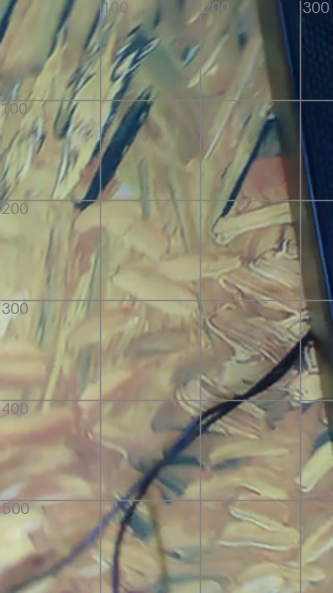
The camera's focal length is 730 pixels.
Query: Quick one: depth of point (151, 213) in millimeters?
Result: 329mm
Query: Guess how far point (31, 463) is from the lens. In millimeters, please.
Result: 325mm
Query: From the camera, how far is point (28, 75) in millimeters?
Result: 337mm
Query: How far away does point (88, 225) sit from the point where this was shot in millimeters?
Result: 331mm
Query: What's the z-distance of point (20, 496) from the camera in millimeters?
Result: 324mm
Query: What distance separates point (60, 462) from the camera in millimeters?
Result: 324mm
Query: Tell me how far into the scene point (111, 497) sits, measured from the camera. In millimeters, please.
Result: 321mm
